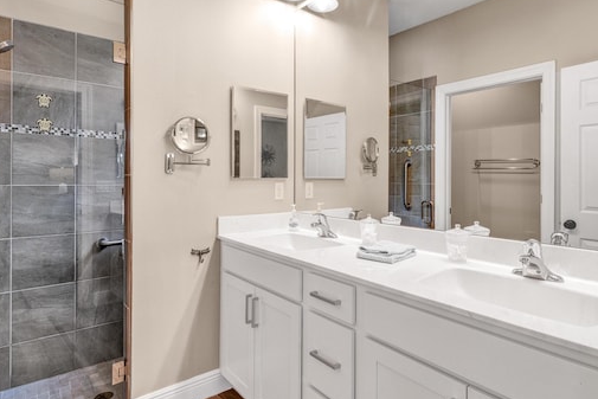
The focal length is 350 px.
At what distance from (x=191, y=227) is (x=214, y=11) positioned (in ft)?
4.19

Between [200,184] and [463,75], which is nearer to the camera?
[463,75]

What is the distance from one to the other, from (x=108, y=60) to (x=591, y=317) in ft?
7.57

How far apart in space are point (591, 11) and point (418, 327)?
118 cm

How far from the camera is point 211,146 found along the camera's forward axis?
2.07m

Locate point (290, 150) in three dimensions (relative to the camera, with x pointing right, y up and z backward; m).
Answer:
(-0.05, 0.33, -2.38)

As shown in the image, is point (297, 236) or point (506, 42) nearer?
point (506, 42)

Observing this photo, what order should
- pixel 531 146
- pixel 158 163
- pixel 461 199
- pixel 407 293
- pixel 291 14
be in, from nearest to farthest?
1. pixel 407 293
2. pixel 531 146
3. pixel 461 199
4. pixel 158 163
5. pixel 291 14

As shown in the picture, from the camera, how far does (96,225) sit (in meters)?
2.08

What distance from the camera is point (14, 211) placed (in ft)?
6.37

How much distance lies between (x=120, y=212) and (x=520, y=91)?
6.47ft

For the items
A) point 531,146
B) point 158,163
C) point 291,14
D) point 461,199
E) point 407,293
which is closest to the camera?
point 407,293

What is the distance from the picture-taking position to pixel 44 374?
2.01 m

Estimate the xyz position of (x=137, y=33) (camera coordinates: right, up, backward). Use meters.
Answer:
(-0.83, 0.85, -1.80)

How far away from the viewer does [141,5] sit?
1801mm

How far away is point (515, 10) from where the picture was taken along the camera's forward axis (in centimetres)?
131

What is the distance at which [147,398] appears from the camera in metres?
1.90

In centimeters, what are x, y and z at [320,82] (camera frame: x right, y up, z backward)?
(14, 78, -230)

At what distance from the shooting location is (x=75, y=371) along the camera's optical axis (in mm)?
2023

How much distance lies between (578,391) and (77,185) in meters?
2.28

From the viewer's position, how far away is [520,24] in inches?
51.0

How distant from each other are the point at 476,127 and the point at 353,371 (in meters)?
1.07

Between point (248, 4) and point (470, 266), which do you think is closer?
point (470, 266)
